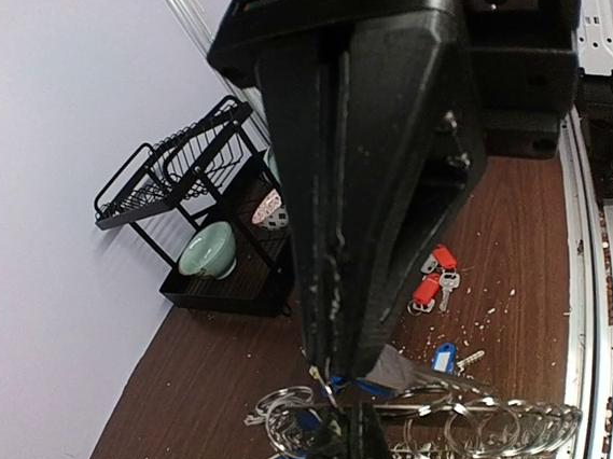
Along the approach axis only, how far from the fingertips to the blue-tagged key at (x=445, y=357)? The blue-tagged key at (x=445, y=357): 20.8 cm.
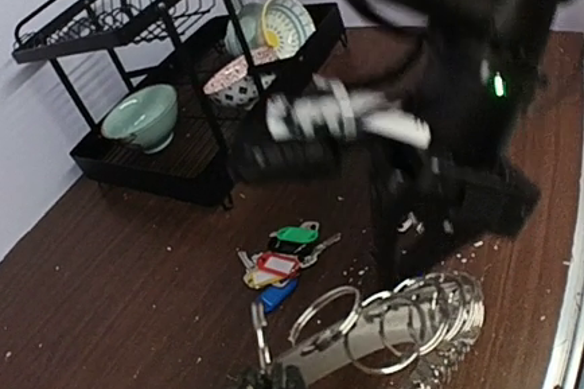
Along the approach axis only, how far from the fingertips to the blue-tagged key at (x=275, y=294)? The blue-tagged key at (x=275, y=294): 25.6 cm.
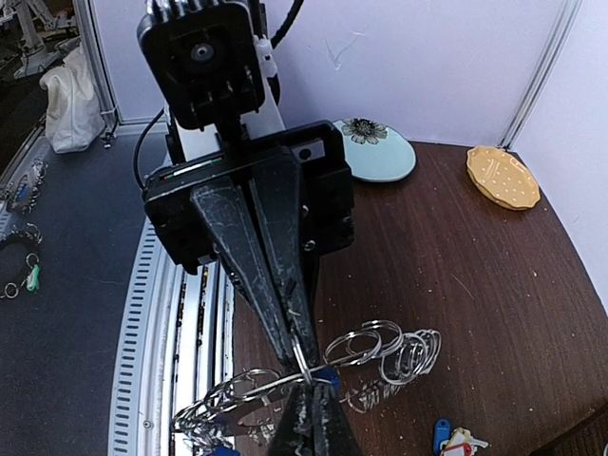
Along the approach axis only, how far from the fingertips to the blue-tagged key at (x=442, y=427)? The blue-tagged key at (x=442, y=427): 13.7 cm.
